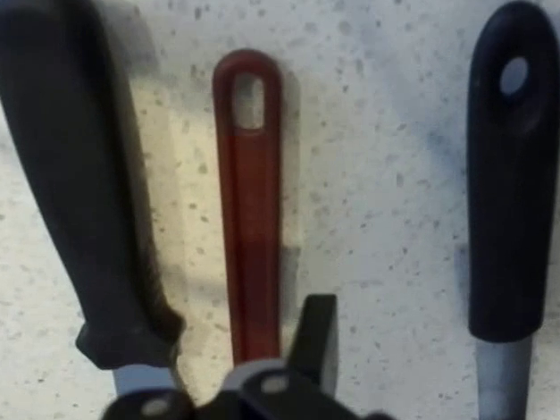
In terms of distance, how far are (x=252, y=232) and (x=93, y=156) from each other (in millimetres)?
52

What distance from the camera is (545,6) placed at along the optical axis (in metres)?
0.18

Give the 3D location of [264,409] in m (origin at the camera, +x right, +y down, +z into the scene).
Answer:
(-0.002, 0.033, 0.108)

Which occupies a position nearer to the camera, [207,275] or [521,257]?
[521,257]

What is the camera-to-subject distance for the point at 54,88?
0.18 meters

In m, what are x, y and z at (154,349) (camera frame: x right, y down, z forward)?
(-0.042, 0.048, 0.232)

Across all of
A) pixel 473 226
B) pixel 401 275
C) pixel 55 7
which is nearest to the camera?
pixel 55 7

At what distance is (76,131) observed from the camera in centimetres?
18.7

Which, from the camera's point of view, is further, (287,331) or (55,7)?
(287,331)

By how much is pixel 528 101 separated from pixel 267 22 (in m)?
0.07

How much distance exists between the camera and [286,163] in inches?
8.21

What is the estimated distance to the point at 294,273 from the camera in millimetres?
230

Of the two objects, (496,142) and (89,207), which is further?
(89,207)

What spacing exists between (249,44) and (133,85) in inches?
1.42

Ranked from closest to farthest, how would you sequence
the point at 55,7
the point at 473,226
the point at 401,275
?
the point at 55,7
the point at 473,226
the point at 401,275

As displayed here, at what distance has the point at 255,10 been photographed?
7.31 inches

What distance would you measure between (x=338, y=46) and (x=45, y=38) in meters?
0.07

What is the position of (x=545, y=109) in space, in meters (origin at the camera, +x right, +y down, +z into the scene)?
(0.073, -0.028, 0.174)

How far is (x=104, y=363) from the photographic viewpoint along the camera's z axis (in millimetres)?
237

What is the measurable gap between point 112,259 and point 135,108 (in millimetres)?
46

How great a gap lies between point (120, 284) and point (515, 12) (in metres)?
0.14

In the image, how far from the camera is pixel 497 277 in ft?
0.67

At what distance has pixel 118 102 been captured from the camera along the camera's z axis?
0.20m
